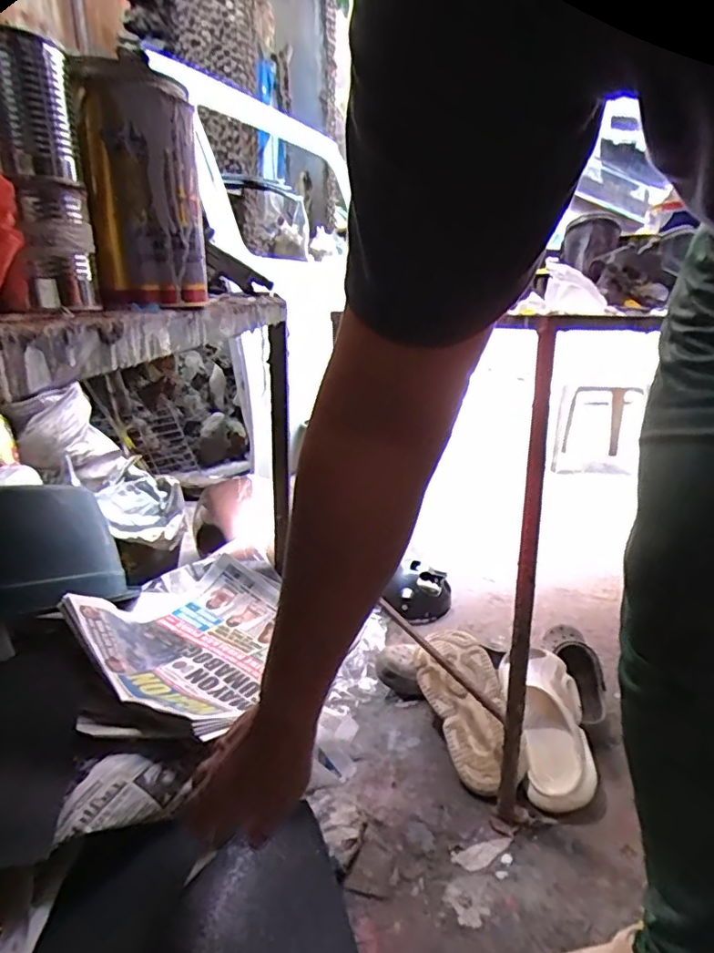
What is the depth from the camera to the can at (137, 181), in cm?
37.8
